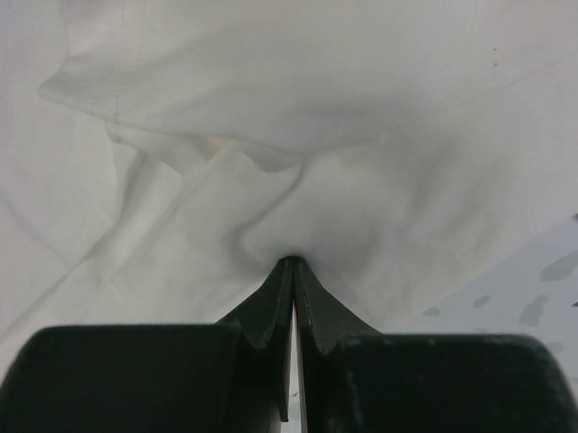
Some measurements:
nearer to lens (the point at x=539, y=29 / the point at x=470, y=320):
The point at x=539, y=29.
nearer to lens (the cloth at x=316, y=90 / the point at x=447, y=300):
The cloth at x=316, y=90.
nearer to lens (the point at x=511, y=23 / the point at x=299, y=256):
The point at x=511, y=23.
